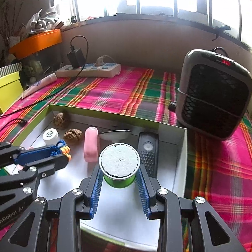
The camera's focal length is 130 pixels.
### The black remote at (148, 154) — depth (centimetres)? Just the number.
14.2

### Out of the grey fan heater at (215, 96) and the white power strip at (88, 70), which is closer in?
grey fan heater

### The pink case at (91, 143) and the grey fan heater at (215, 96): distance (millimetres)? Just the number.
180

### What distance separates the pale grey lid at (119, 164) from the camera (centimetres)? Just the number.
10.0

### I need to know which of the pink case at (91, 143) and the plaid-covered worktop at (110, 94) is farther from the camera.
plaid-covered worktop

